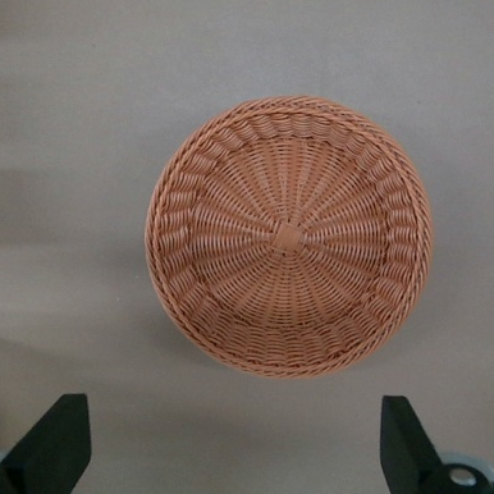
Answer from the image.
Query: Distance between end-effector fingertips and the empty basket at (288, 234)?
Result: 0.394 meters
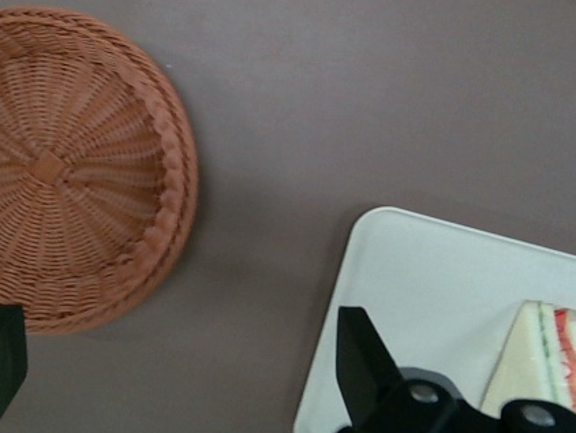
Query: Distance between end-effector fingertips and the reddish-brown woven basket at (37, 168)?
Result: 0.387 meters
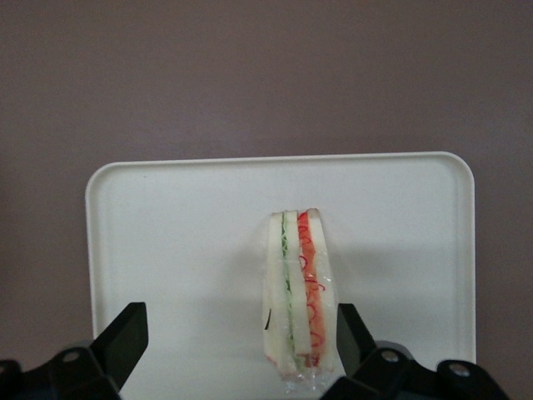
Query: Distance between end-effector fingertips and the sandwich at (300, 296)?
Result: 0.107 meters
